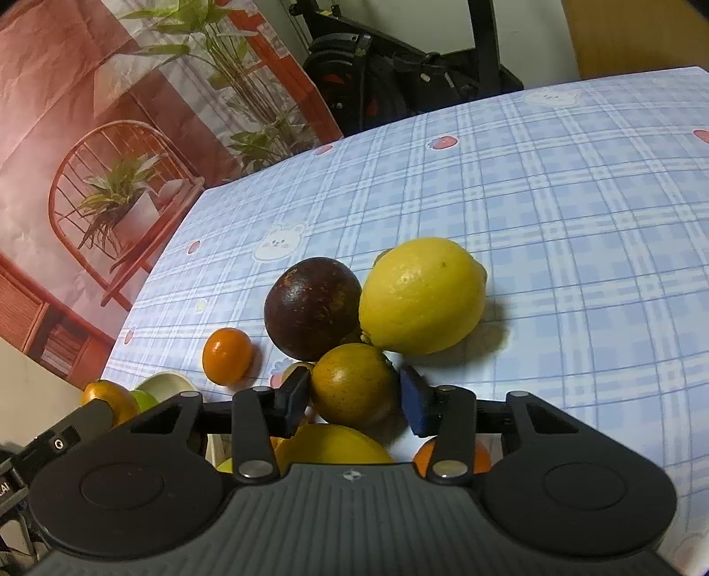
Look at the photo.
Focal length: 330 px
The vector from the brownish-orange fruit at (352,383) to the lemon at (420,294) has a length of 2 inches.
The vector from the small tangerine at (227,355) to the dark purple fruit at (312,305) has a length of 4 inches.
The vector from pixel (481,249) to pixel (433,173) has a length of 4 inches.
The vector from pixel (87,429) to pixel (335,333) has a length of 6 inches.
